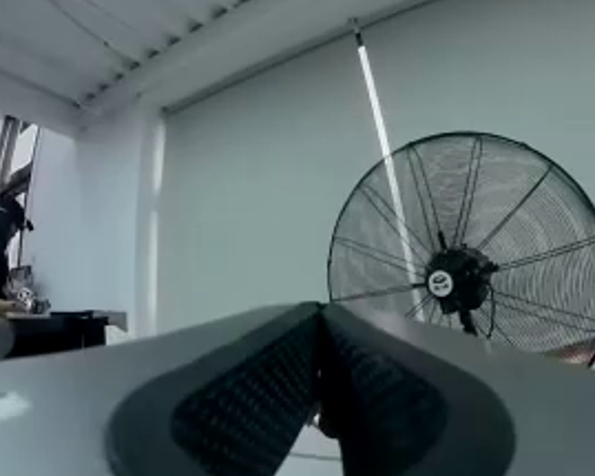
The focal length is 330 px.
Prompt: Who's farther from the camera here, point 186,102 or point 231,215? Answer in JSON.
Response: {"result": "point 186,102"}

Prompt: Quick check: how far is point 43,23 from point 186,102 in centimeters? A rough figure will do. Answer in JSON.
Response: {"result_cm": 124}

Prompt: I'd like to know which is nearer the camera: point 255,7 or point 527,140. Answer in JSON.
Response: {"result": "point 527,140"}

